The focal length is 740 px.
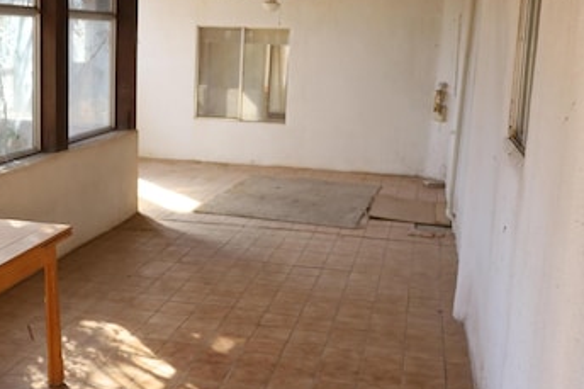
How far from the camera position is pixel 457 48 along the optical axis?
311 inches

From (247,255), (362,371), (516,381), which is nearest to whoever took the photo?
(516,381)

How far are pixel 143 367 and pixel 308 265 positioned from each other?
6.80 ft

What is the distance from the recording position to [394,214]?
7.32 metres

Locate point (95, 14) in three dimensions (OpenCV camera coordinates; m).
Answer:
(-1.65, -1.51, 6.04)

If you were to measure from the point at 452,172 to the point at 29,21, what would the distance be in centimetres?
421

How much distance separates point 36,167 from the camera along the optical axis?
497 centimetres

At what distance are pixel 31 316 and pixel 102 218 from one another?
6.17 ft

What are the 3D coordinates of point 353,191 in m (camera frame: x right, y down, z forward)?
(0.68, -0.04, 8.36)

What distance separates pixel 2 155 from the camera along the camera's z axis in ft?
16.1

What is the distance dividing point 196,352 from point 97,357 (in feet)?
1.70

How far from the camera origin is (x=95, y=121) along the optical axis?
20.9 feet

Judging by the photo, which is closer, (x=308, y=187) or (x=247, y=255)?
(x=247, y=255)

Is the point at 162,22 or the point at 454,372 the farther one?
the point at 162,22

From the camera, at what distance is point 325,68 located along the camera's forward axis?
9408 mm

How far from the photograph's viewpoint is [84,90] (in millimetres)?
6115

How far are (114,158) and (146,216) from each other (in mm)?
768

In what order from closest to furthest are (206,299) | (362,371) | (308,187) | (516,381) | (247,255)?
(516,381), (362,371), (206,299), (247,255), (308,187)

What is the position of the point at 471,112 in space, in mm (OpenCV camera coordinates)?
(1209, -560, 5167)

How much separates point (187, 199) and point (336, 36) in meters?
3.10

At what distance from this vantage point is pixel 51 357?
349 centimetres

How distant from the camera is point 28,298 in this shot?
4.63 meters

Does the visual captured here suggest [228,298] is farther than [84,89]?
No
